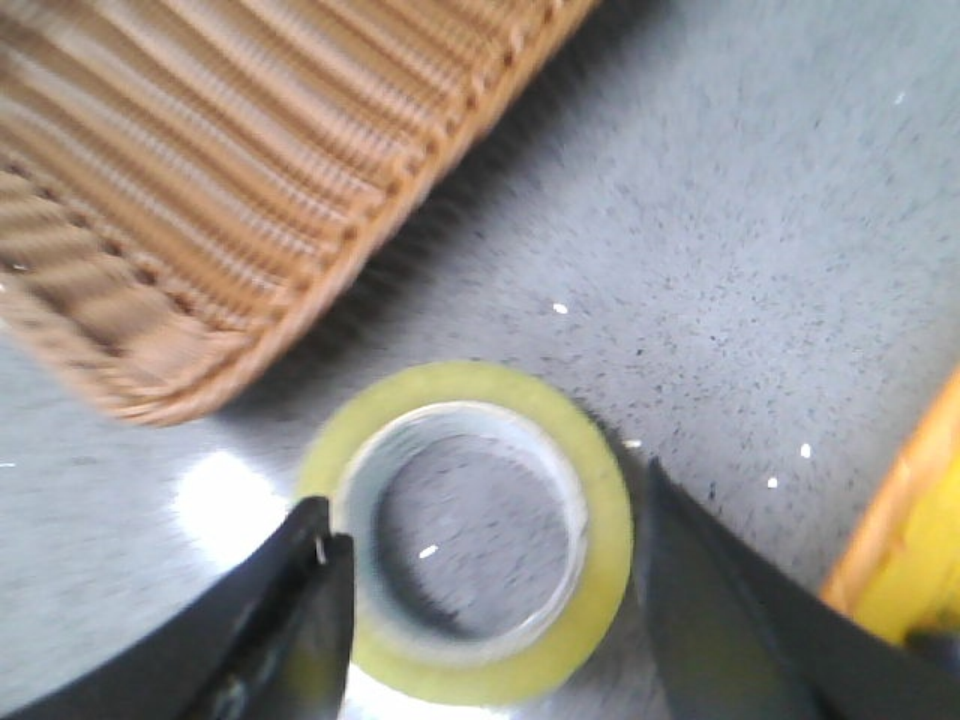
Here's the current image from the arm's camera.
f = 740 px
How far must the end effector travel sideways and vertically to aim directly at the tape at [507, 671]?
6mm to the right, then 100mm down.
Along the gripper's pointing direction, would the tape at [507, 671] lie beyond a 40mm advance? True or false?
True.
